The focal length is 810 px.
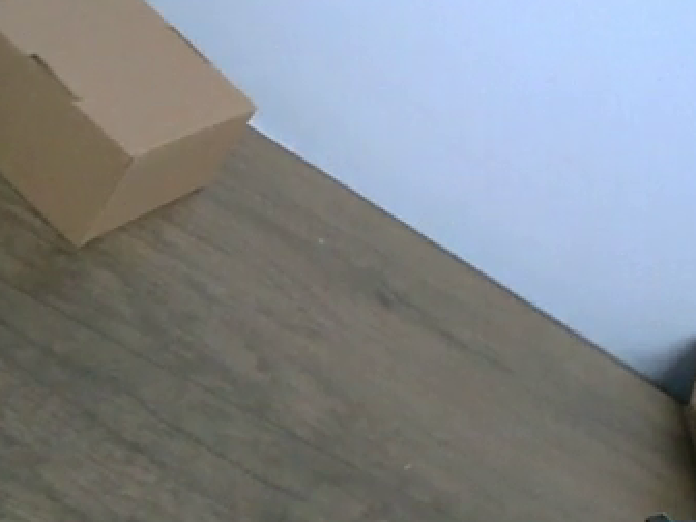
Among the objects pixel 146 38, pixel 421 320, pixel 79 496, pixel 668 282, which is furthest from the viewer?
pixel 668 282

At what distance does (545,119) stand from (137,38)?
0.951ft

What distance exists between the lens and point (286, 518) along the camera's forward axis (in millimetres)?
345

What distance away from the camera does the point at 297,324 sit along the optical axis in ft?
1.436

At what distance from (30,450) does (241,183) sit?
0.793 feet

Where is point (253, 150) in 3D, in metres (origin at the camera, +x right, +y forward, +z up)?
(-0.062, 0.526, 0.072)

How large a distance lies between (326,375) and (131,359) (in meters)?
0.114

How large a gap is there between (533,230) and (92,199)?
1.207 feet

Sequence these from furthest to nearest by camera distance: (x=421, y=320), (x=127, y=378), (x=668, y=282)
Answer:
(x=668, y=282)
(x=421, y=320)
(x=127, y=378)

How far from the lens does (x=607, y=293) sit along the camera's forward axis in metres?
0.658

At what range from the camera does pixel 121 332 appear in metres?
0.354

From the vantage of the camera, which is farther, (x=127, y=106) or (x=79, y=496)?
(x=127, y=106)

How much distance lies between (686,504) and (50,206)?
46.3cm

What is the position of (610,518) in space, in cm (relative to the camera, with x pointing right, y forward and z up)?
(15.6, 50.3, -15.5)

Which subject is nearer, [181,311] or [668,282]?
[181,311]

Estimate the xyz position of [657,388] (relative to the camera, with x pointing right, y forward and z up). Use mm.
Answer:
(260, 717, -108)

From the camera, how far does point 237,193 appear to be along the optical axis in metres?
0.481

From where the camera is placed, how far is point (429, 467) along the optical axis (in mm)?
429

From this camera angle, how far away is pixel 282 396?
0.393m

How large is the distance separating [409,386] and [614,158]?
238 millimetres

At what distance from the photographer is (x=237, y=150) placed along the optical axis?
1.683 feet

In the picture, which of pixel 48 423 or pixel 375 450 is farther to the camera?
pixel 375 450

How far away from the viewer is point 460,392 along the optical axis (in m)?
0.491
